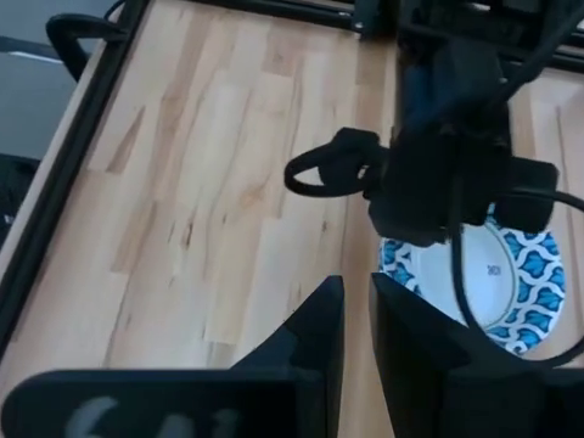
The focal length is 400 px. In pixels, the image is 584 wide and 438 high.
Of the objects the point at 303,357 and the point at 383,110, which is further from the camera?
the point at 383,110

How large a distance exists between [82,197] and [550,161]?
0.612 m

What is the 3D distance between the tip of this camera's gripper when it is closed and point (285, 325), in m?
0.039

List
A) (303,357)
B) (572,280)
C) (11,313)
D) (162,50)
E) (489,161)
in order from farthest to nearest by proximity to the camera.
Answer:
(162,50) > (572,280) > (11,313) > (489,161) > (303,357)

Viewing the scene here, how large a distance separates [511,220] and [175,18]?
538 mm

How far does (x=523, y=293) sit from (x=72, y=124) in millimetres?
558

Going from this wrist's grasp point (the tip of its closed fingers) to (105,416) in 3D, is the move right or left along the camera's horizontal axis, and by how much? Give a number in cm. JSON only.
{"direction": "left", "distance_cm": 3.4}

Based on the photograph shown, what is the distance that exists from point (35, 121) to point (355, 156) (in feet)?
5.095

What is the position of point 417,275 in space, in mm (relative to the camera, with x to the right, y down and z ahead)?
(136, 61, 415)

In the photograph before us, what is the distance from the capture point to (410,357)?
69 mm

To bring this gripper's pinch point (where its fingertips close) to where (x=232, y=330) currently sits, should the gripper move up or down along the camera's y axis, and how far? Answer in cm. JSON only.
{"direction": "down", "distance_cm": 10.0}

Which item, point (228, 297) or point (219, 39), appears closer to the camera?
point (228, 297)

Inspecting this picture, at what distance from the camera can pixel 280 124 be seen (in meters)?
0.527

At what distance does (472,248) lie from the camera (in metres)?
0.441

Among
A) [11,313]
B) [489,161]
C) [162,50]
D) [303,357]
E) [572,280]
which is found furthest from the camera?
[162,50]

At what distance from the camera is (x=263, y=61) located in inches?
22.24

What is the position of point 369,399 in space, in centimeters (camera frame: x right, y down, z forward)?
(8.1, 18.9, 40.5)

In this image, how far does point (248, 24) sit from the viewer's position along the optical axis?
0.589 m

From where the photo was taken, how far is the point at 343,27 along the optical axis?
59.5 centimetres

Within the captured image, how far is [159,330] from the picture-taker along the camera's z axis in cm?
42.4

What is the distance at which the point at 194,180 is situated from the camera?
19.31 inches

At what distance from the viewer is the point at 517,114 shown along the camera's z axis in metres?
0.553

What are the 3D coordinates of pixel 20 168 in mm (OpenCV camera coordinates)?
(-520, -97, 786)

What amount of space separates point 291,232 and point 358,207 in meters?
0.090

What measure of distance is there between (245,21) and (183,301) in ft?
1.365

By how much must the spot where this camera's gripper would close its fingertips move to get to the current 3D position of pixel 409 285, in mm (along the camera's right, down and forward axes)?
(106, 50, 298)
